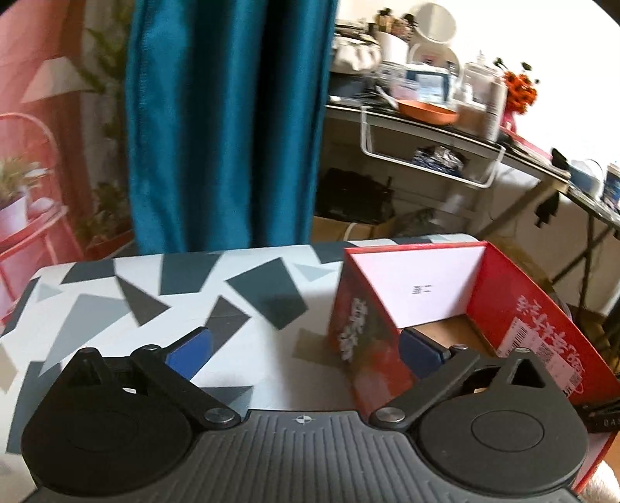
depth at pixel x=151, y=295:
15.1 in
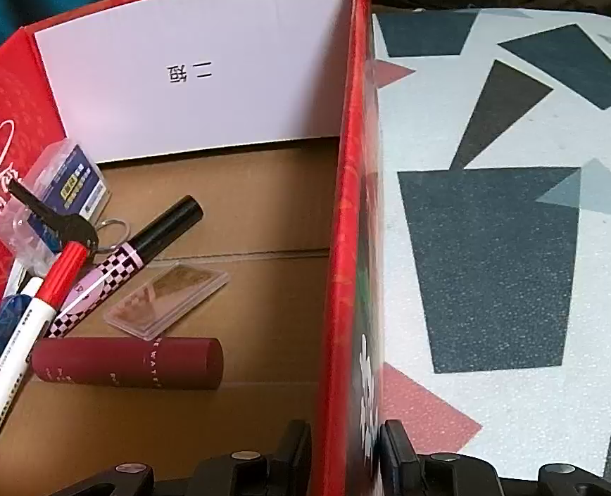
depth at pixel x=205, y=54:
12.2 in
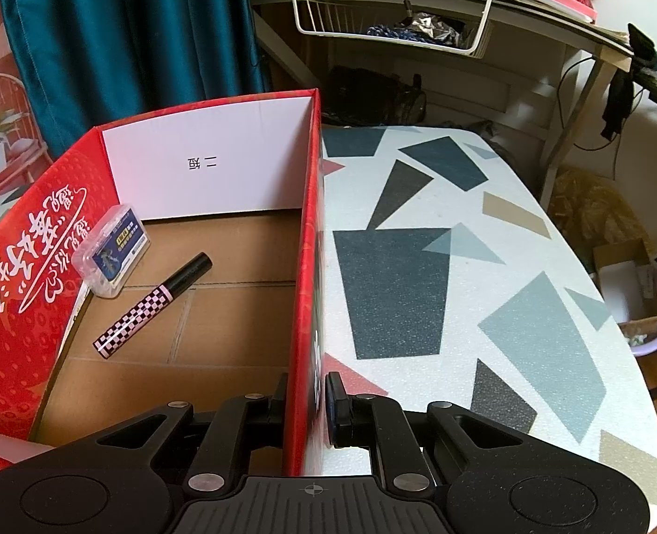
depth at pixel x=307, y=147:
12.1 in
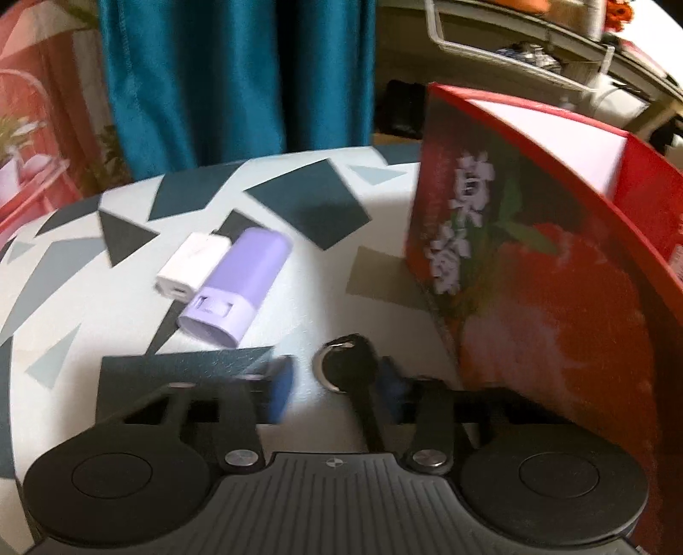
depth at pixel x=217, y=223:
10.6 in
